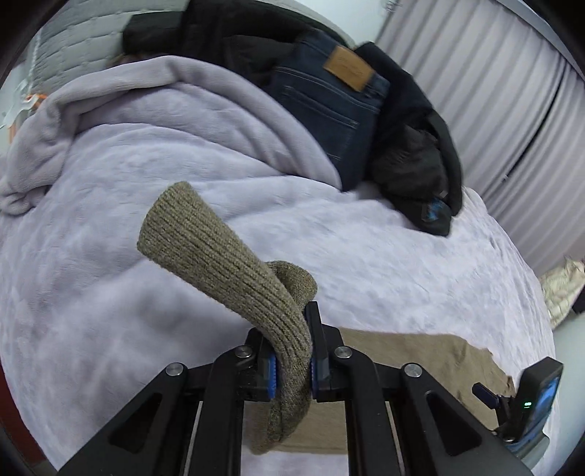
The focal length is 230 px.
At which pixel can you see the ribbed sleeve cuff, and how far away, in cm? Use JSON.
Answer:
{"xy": [205, 249], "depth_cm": 6.5}

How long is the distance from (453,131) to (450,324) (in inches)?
63.83

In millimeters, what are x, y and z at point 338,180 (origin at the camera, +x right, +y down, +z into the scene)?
(84, -134, 417)

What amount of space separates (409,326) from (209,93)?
423 millimetres

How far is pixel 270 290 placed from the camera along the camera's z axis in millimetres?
77

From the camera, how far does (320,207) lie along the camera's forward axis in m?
0.349

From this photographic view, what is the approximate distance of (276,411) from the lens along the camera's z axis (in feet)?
0.246

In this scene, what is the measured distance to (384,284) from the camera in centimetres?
29.9

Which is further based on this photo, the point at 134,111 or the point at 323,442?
the point at 134,111

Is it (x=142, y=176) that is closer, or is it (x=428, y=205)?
(x=142, y=176)

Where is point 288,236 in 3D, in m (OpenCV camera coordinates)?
(-0.007, -0.017, 0.281)

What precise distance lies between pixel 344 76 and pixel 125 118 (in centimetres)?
35.5

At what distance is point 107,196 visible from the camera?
0.163 metres

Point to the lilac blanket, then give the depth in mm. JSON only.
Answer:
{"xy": [110, 311], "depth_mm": 142}

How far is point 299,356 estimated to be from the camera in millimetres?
78

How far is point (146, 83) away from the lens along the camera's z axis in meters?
0.182

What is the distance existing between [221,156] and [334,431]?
336 mm

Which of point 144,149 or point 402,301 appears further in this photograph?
point 402,301

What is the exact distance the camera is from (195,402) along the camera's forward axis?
0.198 feet
